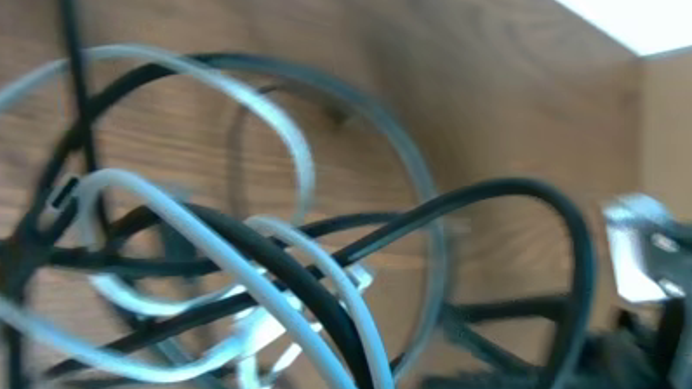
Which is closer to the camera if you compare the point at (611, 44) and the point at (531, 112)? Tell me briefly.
The point at (531, 112) is the nearer one.
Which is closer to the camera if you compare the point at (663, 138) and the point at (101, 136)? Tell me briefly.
The point at (101, 136) is the nearer one.
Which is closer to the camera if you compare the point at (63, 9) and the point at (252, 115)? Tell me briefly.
The point at (63, 9) is the nearer one.
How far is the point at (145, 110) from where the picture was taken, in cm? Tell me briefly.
Maybe 37.1 centimeters.
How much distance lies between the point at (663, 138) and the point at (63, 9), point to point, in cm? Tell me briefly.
approx 85.6 centimeters
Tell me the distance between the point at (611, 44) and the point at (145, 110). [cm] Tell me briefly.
It comes to 72.8 centimeters.
